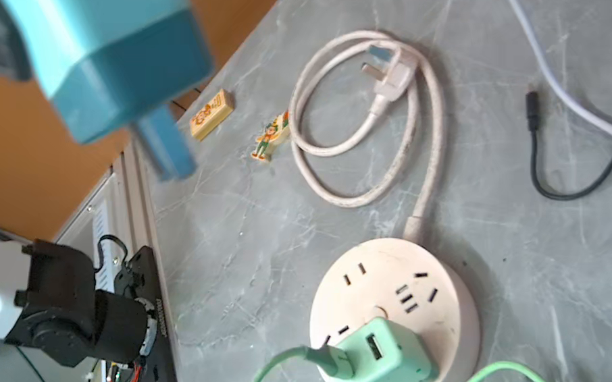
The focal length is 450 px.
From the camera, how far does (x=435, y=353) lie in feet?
0.858

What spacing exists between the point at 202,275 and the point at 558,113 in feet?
1.055

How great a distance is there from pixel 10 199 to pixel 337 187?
55.9cm

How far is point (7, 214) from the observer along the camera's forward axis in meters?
0.671

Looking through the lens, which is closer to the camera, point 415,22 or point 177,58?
point 177,58

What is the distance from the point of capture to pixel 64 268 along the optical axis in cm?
38.8

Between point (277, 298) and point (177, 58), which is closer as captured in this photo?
point (177, 58)

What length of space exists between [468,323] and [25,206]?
67.9 centimetres

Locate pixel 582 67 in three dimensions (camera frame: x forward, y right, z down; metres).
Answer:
(0.307, 0.164, -0.070)

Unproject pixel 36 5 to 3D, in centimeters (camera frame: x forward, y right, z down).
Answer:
(7.4, -4.7, -3.0)

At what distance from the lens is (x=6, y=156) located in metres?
0.616

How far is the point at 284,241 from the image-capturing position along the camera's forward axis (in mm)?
401

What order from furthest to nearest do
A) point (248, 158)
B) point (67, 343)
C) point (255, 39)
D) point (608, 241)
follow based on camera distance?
point (255, 39) > point (248, 158) > point (67, 343) > point (608, 241)

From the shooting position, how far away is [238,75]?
55.3 centimetres

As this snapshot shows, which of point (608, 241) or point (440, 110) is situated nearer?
point (608, 241)

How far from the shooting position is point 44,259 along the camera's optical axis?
1.243 feet

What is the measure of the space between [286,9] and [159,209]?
27.3cm

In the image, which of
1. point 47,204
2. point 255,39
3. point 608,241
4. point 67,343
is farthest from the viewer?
point 47,204

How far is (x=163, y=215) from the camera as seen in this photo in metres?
0.540

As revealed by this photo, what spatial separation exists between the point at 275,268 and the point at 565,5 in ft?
0.888

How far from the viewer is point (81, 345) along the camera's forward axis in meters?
0.380

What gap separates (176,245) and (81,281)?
0.121 meters

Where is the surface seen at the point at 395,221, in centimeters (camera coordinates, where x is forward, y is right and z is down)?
(34.3, 6.1, 2.1)
